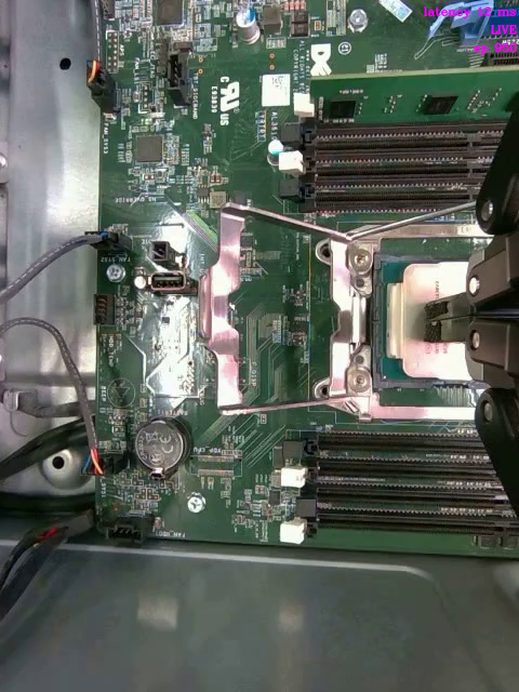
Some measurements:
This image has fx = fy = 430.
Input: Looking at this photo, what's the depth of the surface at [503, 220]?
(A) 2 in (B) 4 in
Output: (B)
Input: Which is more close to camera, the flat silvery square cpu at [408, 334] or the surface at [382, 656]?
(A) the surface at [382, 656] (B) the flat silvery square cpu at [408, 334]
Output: (A)
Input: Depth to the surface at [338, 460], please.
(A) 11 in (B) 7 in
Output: (B)
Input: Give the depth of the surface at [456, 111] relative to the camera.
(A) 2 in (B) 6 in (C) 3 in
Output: (B)
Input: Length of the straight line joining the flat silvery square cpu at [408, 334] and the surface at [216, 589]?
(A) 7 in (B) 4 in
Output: (B)
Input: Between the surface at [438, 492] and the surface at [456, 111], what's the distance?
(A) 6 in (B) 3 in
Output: (A)
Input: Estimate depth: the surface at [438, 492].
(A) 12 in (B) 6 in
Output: (B)
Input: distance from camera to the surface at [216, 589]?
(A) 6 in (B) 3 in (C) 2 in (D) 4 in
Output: (A)
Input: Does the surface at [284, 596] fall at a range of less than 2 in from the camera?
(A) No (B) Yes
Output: (A)
